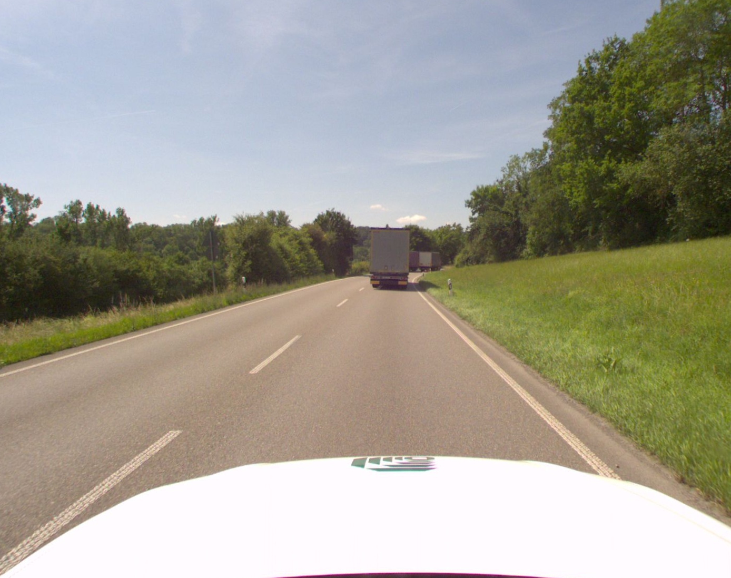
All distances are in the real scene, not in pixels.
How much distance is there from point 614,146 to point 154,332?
43.5 metres

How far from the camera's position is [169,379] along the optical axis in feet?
23.6

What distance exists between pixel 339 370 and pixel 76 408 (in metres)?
3.35

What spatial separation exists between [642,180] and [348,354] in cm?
3164

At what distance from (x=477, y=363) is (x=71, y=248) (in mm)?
49406

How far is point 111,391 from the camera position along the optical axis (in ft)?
21.5

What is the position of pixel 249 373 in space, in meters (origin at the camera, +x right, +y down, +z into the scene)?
(-1.65, 1.19, 7.49)

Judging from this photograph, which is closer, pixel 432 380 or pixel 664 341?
pixel 432 380

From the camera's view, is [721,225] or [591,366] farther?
[721,225]

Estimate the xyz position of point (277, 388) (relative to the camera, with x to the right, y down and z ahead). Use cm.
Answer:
(-109, 122, 653)

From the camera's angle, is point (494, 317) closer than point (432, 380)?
No

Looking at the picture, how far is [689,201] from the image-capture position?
3346 cm

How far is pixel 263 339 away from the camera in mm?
10922

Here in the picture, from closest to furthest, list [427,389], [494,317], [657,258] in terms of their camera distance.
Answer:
[427,389] → [494,317] → [657,258]

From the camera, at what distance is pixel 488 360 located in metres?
8.19

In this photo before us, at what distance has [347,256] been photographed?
72.0 metres

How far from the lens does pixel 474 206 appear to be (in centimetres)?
7801

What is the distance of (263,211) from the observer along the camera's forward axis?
122 feet

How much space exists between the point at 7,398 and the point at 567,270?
73.8ft

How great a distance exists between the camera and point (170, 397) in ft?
20.1

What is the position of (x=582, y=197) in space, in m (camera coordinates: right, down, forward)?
(17.86, -7.42, 40.94)

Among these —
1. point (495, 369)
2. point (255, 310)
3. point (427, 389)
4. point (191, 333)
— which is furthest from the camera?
point (255, 310)

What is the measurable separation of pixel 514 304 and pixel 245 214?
2427 centimetres
